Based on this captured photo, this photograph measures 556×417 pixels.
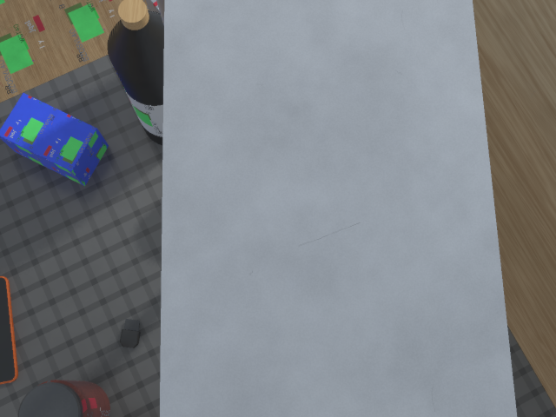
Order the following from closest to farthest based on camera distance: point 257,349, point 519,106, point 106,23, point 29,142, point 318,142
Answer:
1. point 257,349
2. point 318,142
3. point 29,142
4. point 519,106
5. point 106,23

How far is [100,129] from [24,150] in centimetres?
11.7

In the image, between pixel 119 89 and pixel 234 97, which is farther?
pixel 119 89

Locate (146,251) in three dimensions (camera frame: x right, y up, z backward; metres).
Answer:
(-0.186, -0.061, -0.999)

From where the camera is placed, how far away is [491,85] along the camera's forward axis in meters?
1.077

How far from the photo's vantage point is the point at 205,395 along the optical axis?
0.333m

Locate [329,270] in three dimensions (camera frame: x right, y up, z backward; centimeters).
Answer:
(2.5, -3.1, -34.8)

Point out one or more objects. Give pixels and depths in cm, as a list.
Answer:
- box [54,139]: 96.2 cm

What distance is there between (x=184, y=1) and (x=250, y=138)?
0.087m

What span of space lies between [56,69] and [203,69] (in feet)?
5.808

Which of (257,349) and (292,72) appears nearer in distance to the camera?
(257,349)

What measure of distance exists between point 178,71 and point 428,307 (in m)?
0.176

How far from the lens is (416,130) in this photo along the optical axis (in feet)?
1.203

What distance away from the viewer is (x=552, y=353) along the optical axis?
1.330 meters

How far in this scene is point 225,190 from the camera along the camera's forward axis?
358mm

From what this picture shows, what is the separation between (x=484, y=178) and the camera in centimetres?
36.1

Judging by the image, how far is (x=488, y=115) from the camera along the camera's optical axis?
1.129m

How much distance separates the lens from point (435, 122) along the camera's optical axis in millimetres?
368
